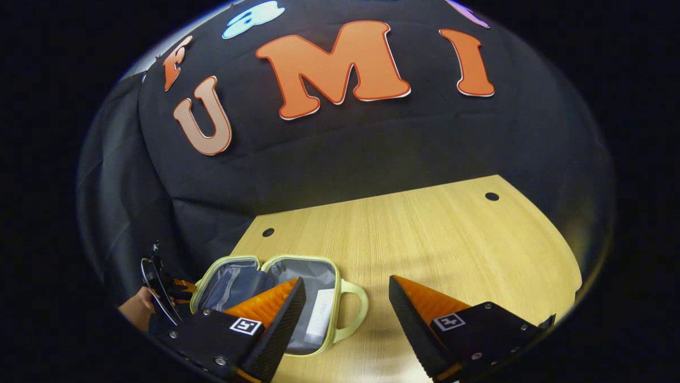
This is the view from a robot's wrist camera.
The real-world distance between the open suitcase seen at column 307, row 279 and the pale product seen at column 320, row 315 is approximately 12.6 centimeters.
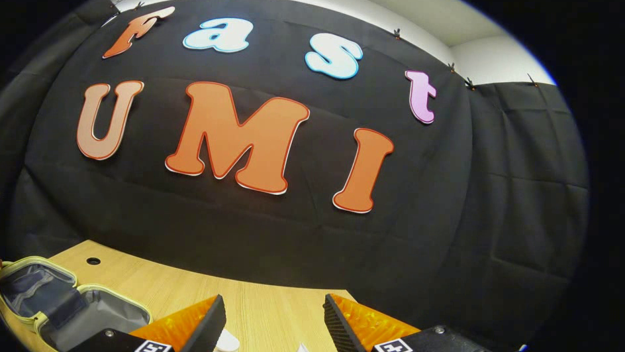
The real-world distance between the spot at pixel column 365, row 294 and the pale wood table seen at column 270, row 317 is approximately 47.0 centimeters.
